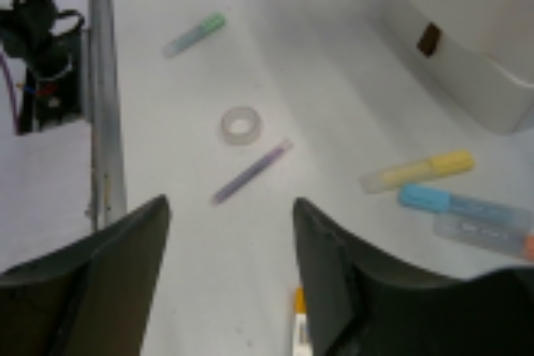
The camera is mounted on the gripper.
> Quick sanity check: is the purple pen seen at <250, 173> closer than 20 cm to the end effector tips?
no
